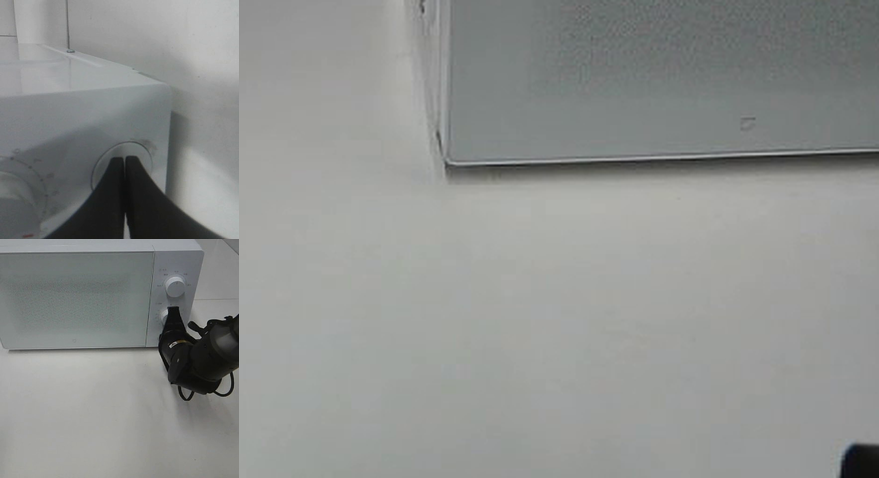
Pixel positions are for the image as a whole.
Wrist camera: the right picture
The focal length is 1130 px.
In this image, the depth of the white microwave at <754, 19> is roughly 46.1 centimeters.
Measured from the camera, the white table at <339, 340> is 42.6 centimeters away.
Of the spot at pixel <636, 83> and the spot at pixel <801, 473>, the more remote from the camera is the spot at pixel <636, 83>.
The distance from the camera to the spot at pixel <348, 295> is 44.5 centimeters.
Relative to the camera, the spot at pixel <462, 381> sits at a depth of 41.5 centimeters.
